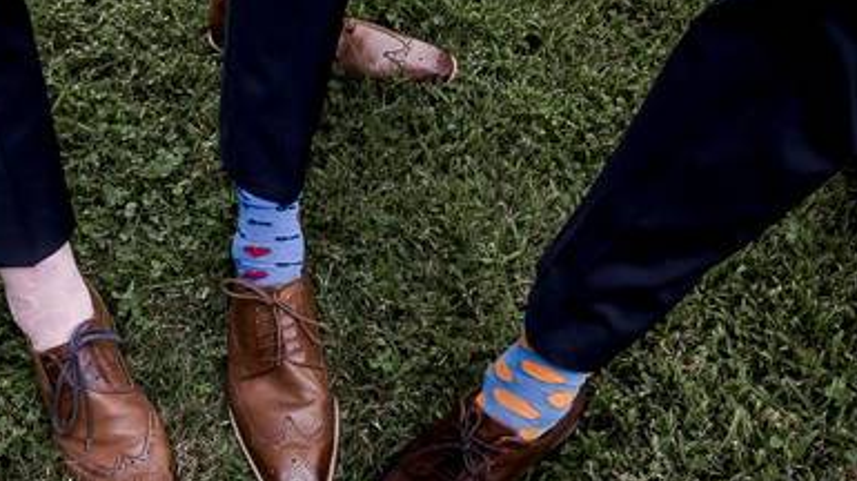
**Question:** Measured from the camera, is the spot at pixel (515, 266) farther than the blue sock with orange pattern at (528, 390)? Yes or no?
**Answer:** Yes.

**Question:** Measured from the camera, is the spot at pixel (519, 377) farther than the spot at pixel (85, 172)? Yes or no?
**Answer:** No.

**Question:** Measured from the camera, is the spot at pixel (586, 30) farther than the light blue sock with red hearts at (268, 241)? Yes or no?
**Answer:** Yes.

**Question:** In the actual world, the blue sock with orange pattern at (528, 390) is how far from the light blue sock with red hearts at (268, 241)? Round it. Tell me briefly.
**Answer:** About 0.4 m, straight-line.

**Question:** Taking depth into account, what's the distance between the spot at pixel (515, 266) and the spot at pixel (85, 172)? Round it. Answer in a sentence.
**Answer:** They're about 0.6 m apart.

